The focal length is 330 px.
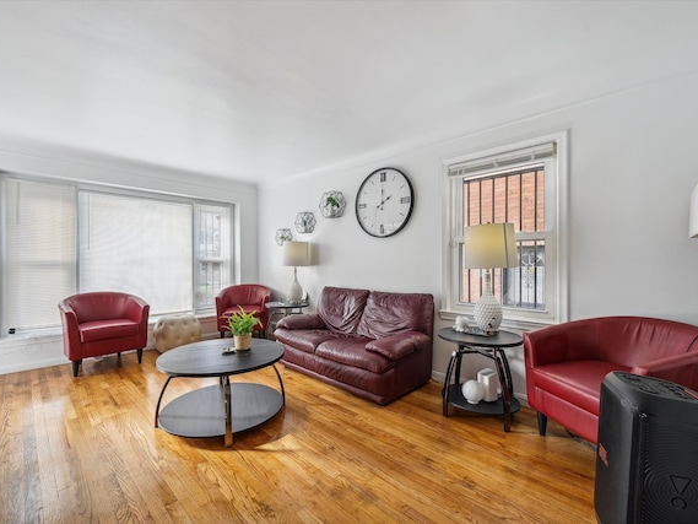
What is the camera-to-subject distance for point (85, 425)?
234 centimetres

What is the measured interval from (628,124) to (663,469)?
88.1 inches

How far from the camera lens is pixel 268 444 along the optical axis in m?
2.13

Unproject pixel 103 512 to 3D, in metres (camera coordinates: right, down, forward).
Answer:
(-1.17, 1.19, 1.53)

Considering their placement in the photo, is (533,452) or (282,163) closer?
(533,452)

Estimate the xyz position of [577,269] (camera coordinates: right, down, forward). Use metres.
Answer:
(1.73, 0.06, 2.61)

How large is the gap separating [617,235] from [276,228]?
4144 mm

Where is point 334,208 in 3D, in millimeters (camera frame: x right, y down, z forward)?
(-200, -699, 4284)

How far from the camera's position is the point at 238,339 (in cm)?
253

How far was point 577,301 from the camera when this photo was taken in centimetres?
260

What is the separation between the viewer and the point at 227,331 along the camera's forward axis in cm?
462

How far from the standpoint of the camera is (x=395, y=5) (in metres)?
1.68

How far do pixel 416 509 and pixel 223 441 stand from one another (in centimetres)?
127

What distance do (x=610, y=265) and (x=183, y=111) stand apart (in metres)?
3.56

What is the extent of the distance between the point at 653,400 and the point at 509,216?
2035mm

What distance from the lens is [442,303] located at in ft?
10.8

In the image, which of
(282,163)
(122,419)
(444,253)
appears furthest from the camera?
(282,163)

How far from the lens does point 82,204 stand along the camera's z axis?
3.97 m

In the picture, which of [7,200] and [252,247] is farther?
[252,247]

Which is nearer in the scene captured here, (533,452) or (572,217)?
(533,452)

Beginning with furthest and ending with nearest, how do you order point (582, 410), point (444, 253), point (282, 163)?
point (282, 163)
point (444, 253)
point (582, 410)

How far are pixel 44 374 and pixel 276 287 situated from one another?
2.89 meters

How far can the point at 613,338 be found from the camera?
232 centimetres
